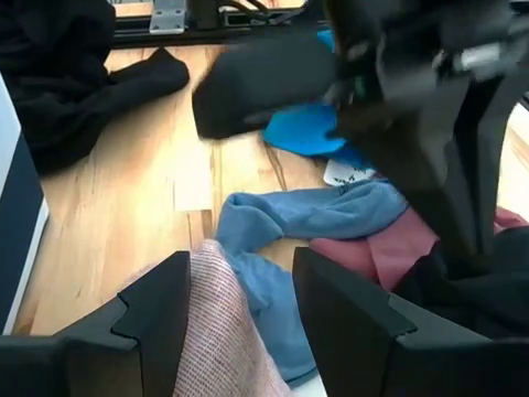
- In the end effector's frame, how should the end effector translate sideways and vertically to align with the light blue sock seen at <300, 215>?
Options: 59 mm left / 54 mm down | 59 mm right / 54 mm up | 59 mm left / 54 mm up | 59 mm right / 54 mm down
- 59 mm right / 54 mm down
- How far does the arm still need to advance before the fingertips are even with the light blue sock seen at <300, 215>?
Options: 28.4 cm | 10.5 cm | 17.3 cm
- 17.3 cm
